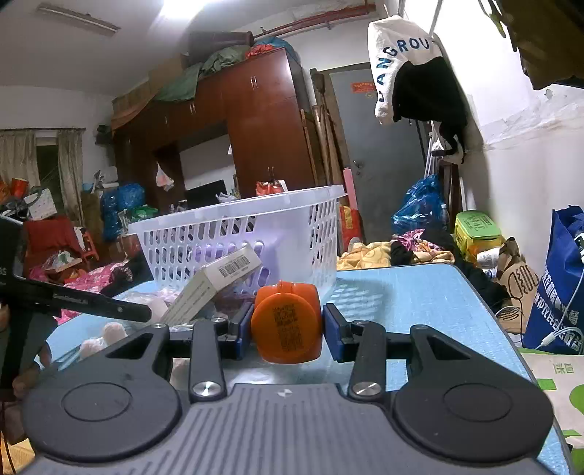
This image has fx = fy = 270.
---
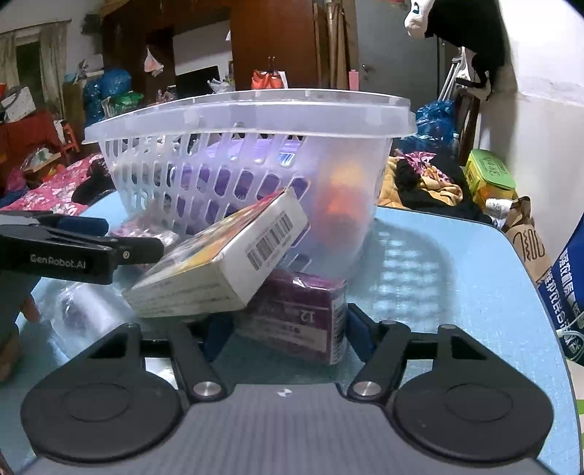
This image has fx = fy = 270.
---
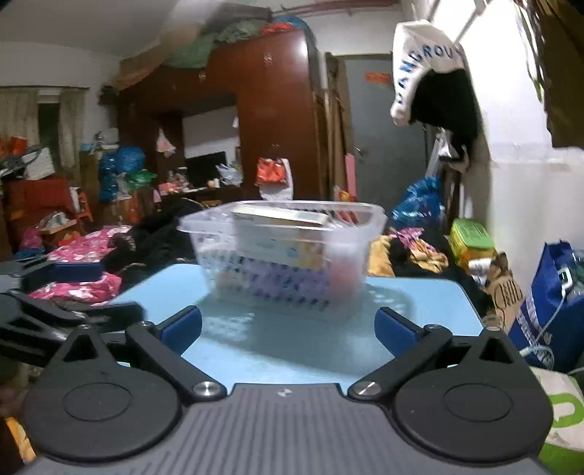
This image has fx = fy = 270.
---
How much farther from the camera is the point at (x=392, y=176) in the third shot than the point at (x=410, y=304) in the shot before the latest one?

239 cm

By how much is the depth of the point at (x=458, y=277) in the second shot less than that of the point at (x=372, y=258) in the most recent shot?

96 cm

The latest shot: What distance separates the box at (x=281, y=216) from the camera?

32 cm

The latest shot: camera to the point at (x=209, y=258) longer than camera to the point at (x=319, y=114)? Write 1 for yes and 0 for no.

0

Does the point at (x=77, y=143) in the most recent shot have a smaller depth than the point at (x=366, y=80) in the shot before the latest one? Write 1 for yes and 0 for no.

0

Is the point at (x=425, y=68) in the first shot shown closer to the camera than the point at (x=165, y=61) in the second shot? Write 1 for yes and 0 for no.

1

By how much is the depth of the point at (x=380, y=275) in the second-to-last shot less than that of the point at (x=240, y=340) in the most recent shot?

11 cm

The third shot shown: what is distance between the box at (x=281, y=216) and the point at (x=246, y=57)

273 cm

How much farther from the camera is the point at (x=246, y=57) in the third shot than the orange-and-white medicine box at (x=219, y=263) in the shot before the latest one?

218 cm

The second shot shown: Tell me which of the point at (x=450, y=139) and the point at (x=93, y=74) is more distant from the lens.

the point at (x=93, y=74)

